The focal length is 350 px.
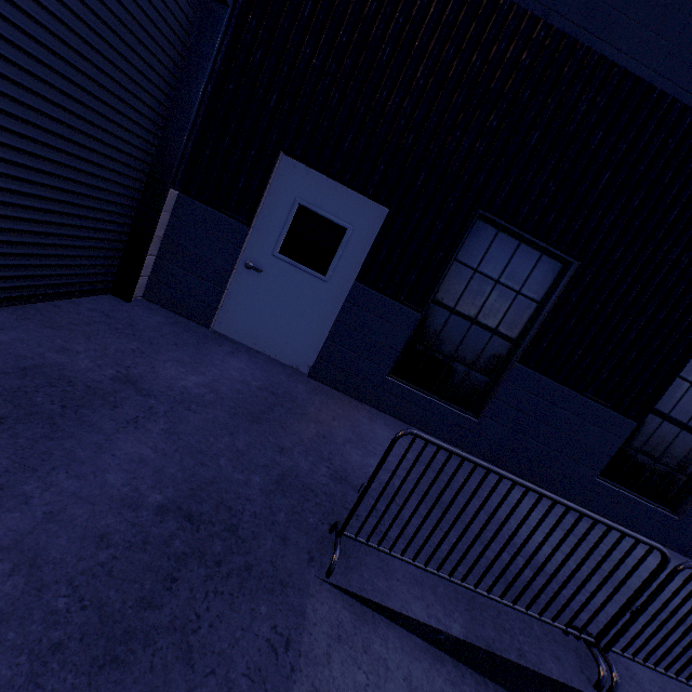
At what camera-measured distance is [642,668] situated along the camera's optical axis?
262cm

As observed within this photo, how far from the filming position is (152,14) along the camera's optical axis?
3.11m

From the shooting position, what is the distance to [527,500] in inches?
179

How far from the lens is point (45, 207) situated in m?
2.99

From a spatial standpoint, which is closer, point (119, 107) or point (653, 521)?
point (119, 107)

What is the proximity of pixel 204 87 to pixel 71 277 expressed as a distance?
2.59 m

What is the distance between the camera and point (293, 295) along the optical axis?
4.75m

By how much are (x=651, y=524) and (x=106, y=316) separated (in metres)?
8.04

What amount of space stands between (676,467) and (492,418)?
299cm

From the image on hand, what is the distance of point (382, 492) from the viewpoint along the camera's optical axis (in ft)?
6.95

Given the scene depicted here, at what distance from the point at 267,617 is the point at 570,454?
498 centimetres

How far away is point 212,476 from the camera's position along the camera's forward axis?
2.37 metres

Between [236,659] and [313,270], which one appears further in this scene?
[313,270]

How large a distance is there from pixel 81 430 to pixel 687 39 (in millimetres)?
6985

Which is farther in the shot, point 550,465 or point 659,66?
point 550,465

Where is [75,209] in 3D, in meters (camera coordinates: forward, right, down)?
(3.29, -2.57, -1.30)

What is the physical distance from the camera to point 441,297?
4754mm

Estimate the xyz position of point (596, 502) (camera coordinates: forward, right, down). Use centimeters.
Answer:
(523, 378, 236)

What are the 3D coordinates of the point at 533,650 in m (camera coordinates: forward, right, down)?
(2.29, 1.24, 2.01)

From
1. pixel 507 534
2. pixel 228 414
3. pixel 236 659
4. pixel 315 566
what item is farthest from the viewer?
pixel 507 534

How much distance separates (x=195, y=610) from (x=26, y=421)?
1.53m

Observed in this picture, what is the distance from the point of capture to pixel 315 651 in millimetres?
1671

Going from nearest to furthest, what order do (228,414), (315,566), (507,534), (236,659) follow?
(236,659), (315,566), (228,414), (507,534)
